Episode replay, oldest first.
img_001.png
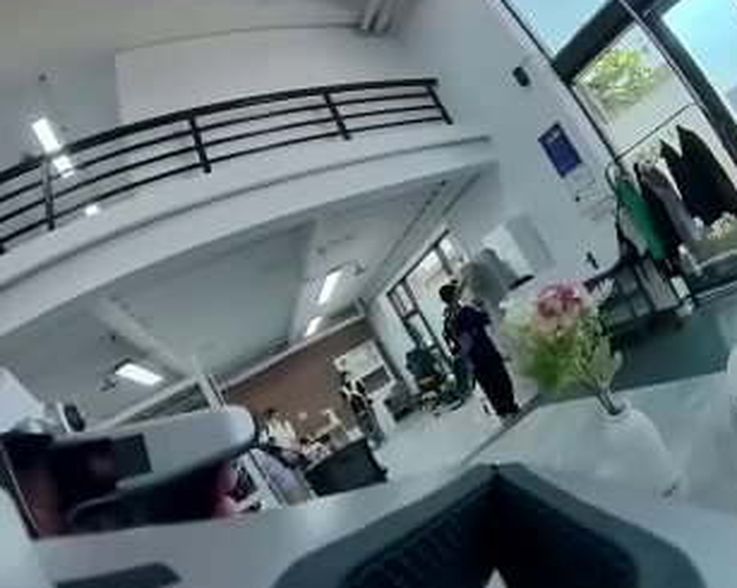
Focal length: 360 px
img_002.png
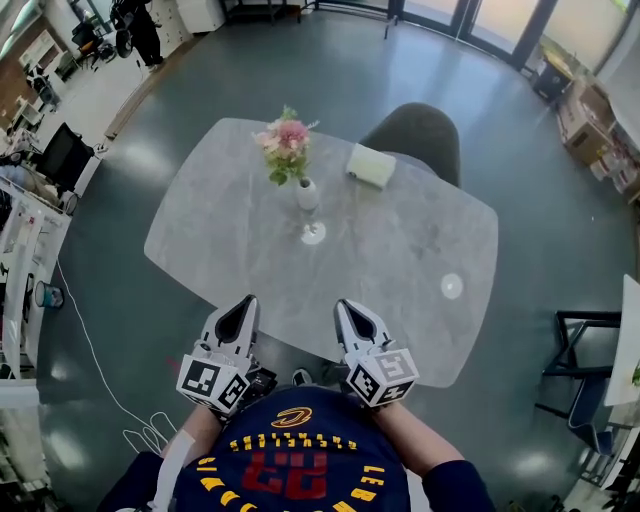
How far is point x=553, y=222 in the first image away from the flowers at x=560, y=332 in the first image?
about 3.43 metres
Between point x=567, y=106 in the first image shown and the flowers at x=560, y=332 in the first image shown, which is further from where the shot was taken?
point x=567, y=106 in the first image shown
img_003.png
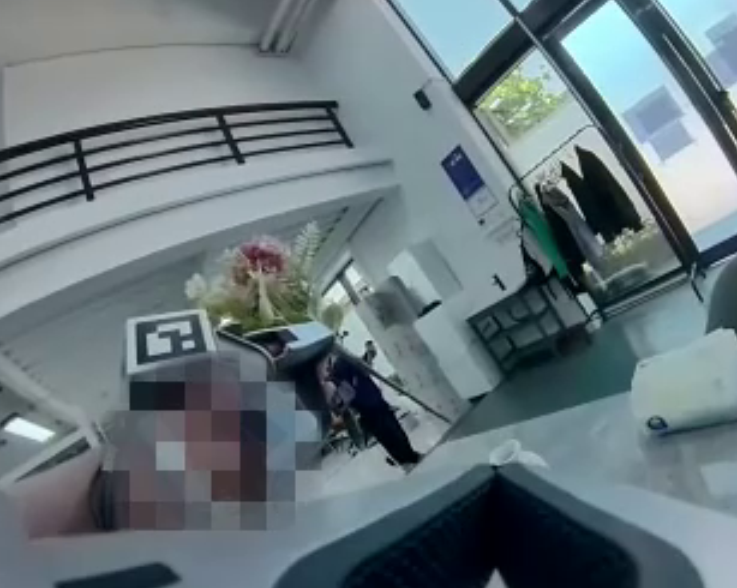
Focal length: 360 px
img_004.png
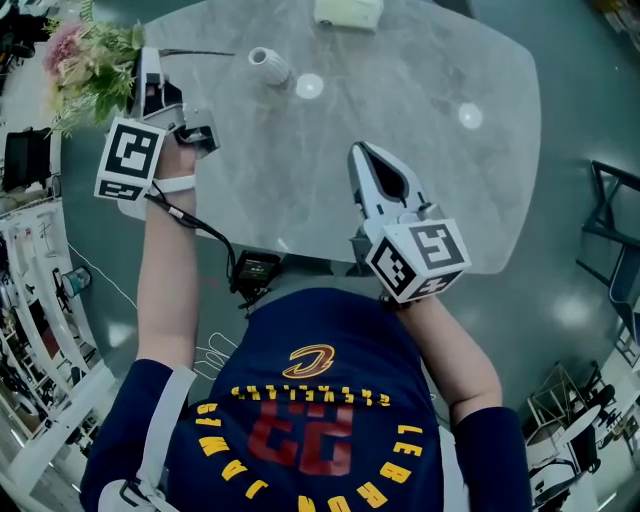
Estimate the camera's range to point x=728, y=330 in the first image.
about 1.62 metres
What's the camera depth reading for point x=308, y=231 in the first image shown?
about 3.64 metres
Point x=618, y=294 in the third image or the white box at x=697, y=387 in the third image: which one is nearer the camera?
the white box at x=697, y=387 in the third image
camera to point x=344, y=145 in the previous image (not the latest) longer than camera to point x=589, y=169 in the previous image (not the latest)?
yes
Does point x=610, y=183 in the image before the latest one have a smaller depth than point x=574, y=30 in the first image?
yes
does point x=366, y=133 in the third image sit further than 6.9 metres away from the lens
no
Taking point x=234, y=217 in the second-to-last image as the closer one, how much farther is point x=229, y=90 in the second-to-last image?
about 0.83 metres
